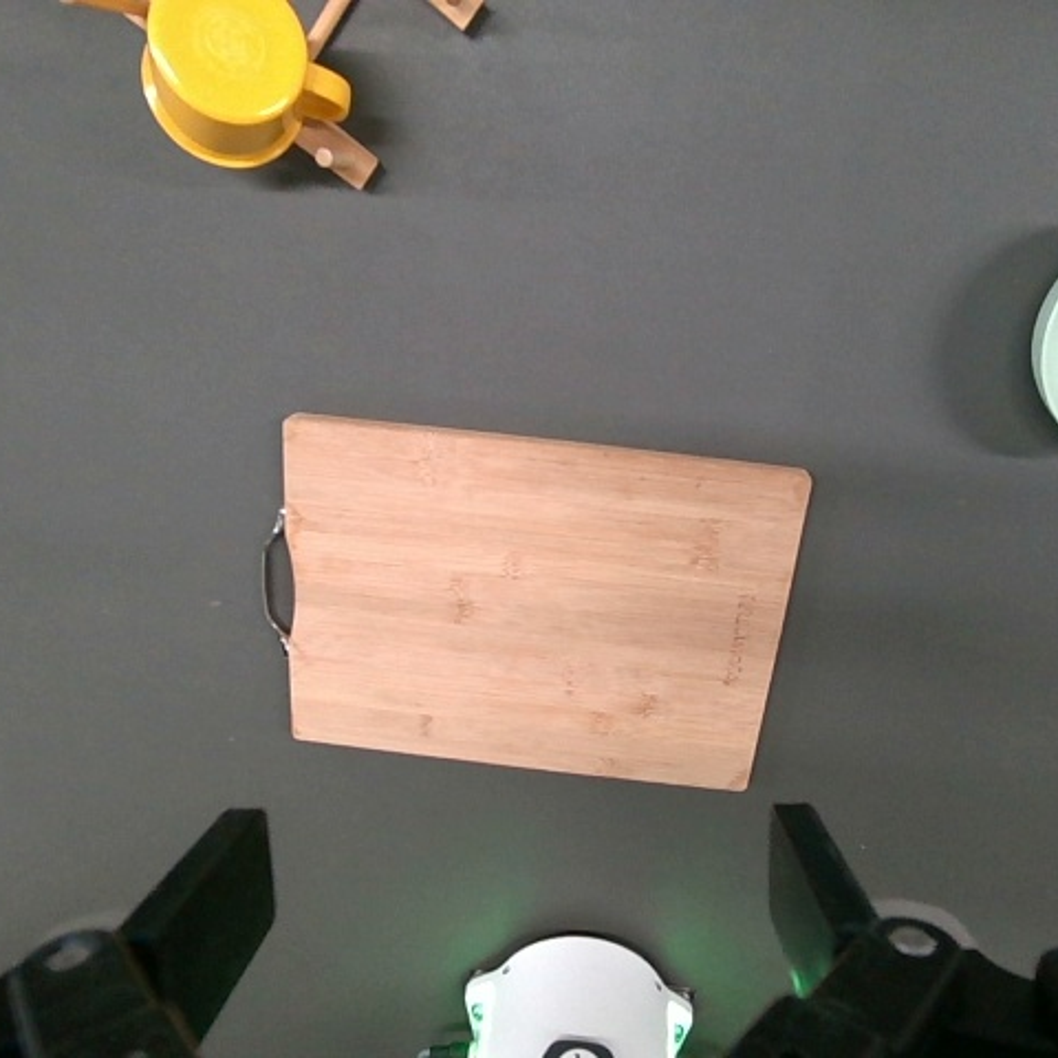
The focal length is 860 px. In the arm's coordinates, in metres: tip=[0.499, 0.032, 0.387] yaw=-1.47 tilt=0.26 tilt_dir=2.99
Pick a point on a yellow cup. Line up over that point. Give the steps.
Yellow cup: pixel (230, 78)
Going straight down, the gripper lands at: (600, 429)
Offset right in the image ≈ -0.160 m
Offset up in the image ≈ 0.185 m
Image right, in the arm's axes = (cos(yaw), sin(yaw)) = (cos(-1.47), sin(-1.47)) = (0.101, -0.995)
Image up, in the arm's axes = (-sin(yaw), cos(yaw)) = (0.995, 0.101)
Move = offset right * image right + offset up * image up = -0.160 * (0.101, -0.995) + 0.185 * (0.995, 0.101) = (0.168, 0.178) m
Target = tip + move = (0.499, 0.032) + (0.168, 0.178) = (0.667, 0.210) m
Length of the move = sqrt(0.168^2 + 0.178^2) = 0.245 m
Already lined up (within 0.02 m)? 0.245 >= 0.02, so no
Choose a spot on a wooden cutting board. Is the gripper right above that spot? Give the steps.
Wooden cutting board: pixel (519, 600)
Going straight down, the gripper lands at: (600, 429)
Offset right in the image ≈ -0.055 m
Offset up in the image ≈ -0.112 m
Image right, in the arm's axes = (cos(yaw), sin(yaw)) = (cos(-1.47), sin(-1.47)) = (0.101, -0.995)
Image up, in the arm's axes = (-sin(yaw), cos(yaw)) = (0.995, 0.101)
Move = offset right * image right + offset up * image up = -0.055 * (0.101, -0.995) + (-0.112) * (0.995, 0.101) = (-0.117, 0.043) m
Target = tip + move = (0.499, 0.032) + (-0.117, 0.043) = (0.382, 0.075) m
Length of the move = sqrt((-0.117)^2 + 0.043^2) = 0.125 m
Lined up (within 0.02 m)? 0.125 >= 0.02, so no
